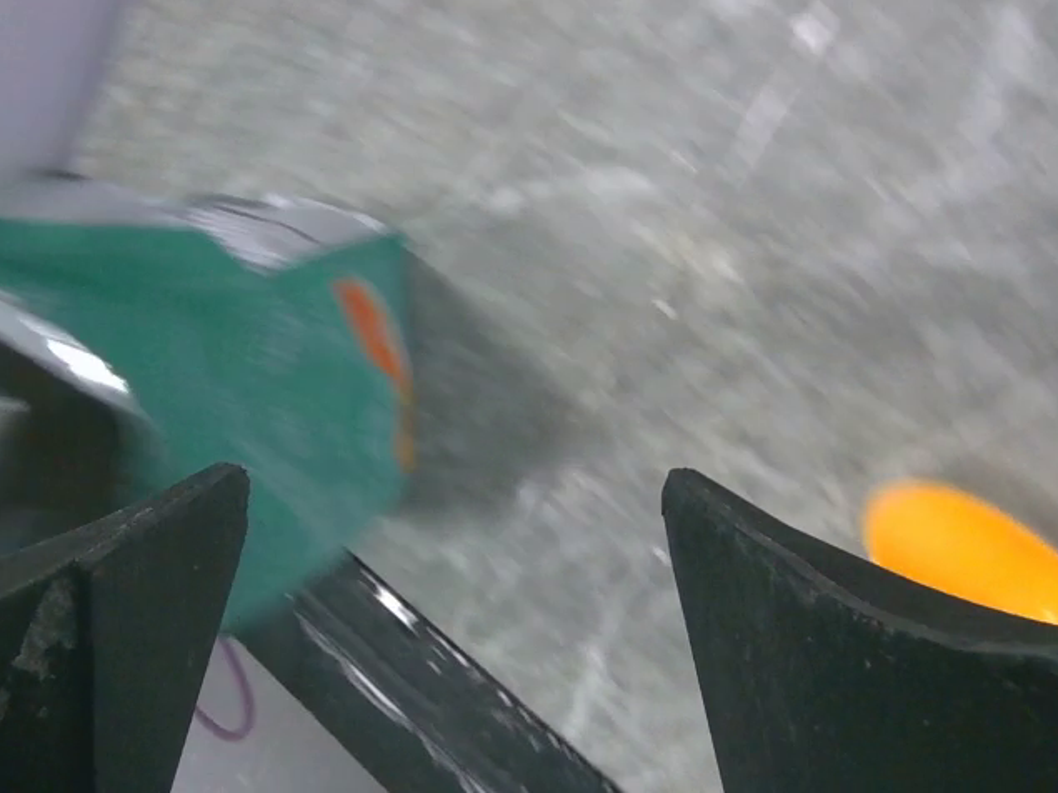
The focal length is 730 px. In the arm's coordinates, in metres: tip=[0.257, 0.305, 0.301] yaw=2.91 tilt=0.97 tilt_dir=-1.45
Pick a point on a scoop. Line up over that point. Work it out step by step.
Scoop: at (940, 535)
Where the gripper would land: (704, 430)
Error right in the picture ≈ 0.109 m
Error up in the picture ≈ -0.043 m
Picture right, in the arm's axes = (cos(yaw), sin(yaw)) = (cos(2.91), sin(2.91)) = (-0.973, 0.230)
Picture up, in the arm's axes = (-sin(yaw), cos(yaw)) = (-0.230, -0.973)
Move = error right × picture right + error up × picture up = 0.109 × (-0.973, 0.230) + (-0.043) × (-0.230, -0.973) = (-0.096, 0.067) m
Target = tip + move = (0.257, 0.305) + (-0.096, 0.067) = (0.161, 0.372) m
Length of the move = √((-0.096)² + 0.067²) = 0.117 m
Lined up already (within 0.02 m)? 0.117 ≥ 0.02, so no
